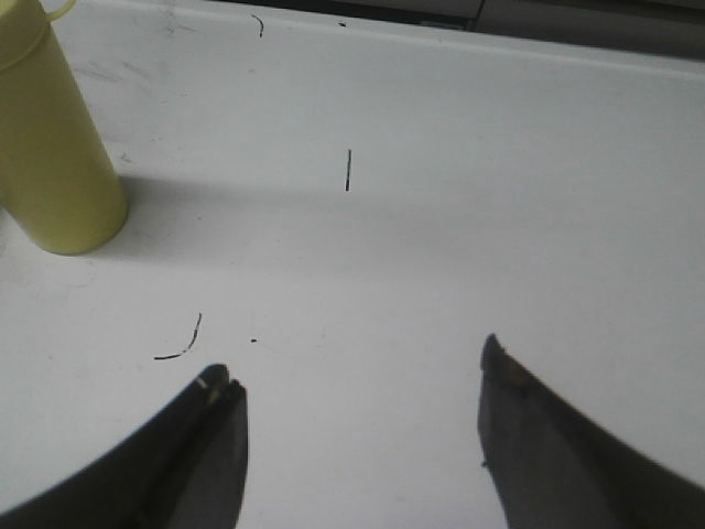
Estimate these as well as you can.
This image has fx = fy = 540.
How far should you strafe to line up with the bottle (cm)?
15.9 to the left
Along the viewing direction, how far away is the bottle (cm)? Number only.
29.5
